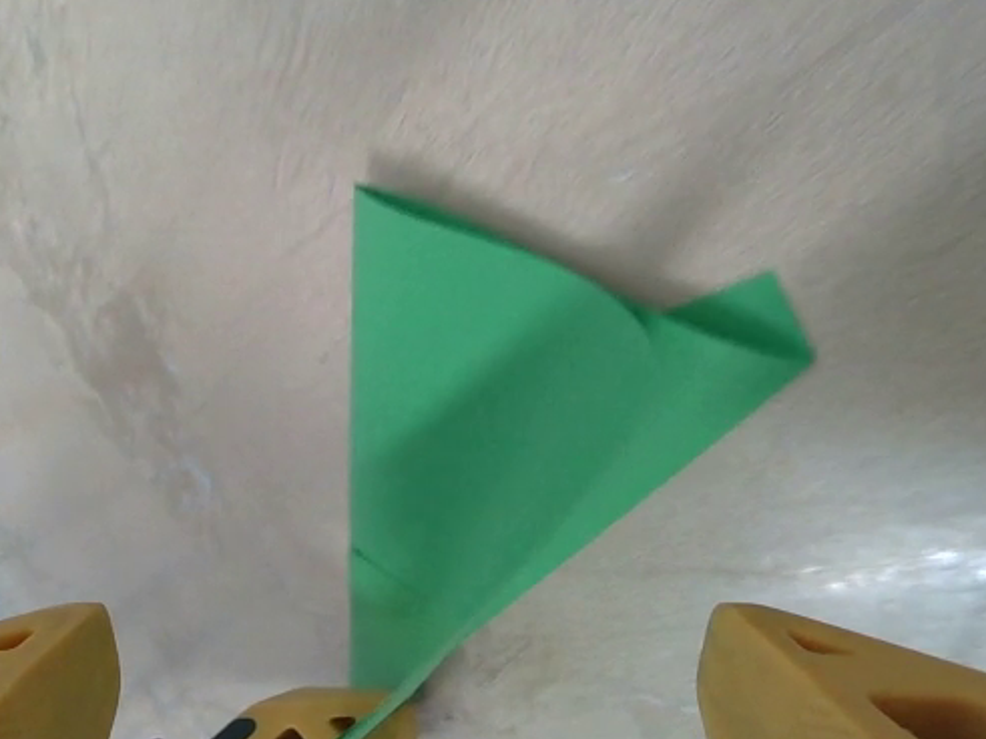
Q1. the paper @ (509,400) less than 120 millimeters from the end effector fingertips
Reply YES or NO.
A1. YES.

